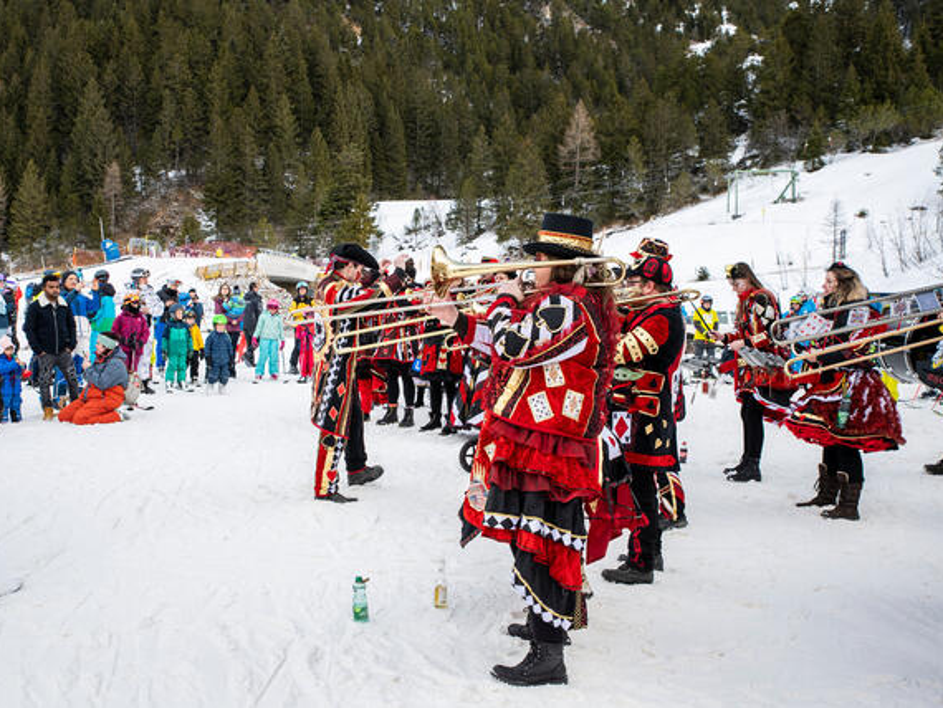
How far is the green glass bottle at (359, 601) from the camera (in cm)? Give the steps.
Edges: (359, 575), (360, 622)
Physical span ≈ 23.3 cm
Span in pixels = sqrt((360 - 359)^2 + (622 - 575)^2) = 47 px
Focal length ≈ 700 px
Distance from the camera = focal length * physical span / span in pixels = 700 * 23.3 / 47 = 347.0 cm
